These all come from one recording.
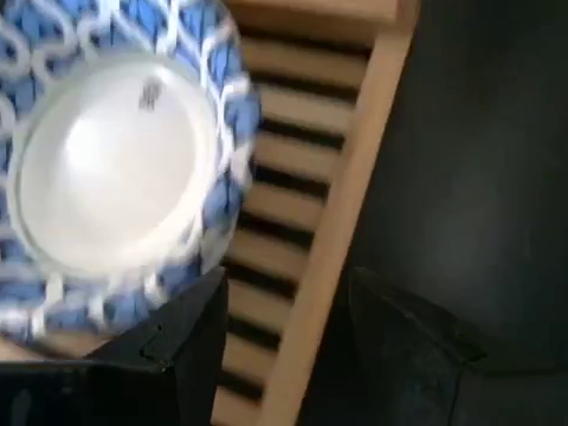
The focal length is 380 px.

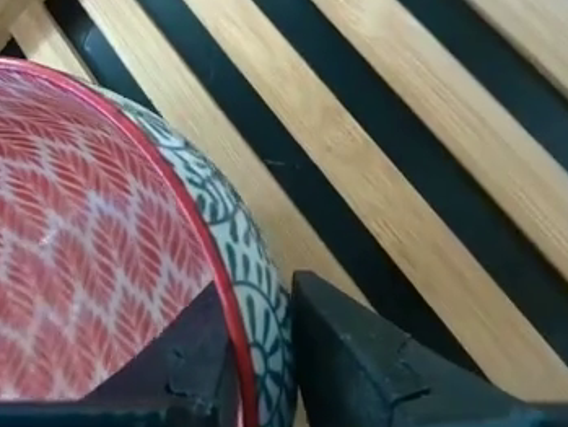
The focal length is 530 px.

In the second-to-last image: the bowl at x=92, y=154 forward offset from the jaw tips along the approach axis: 10.5 cm
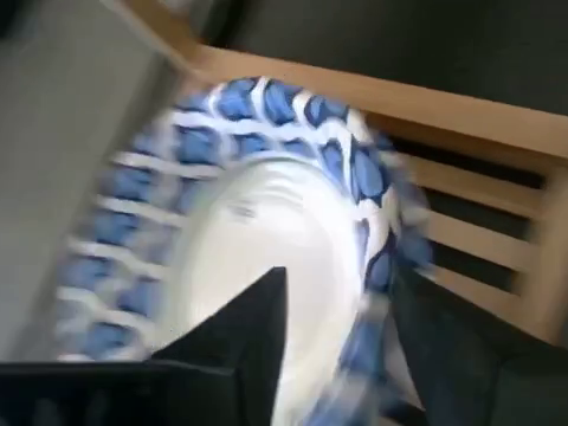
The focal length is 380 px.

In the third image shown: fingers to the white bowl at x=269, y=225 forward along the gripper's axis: 9.8 cm
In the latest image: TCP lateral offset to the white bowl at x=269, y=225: left: 3.1 cm
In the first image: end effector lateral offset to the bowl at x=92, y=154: left: 9.7 cm
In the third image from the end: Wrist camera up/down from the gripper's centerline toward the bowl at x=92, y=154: up
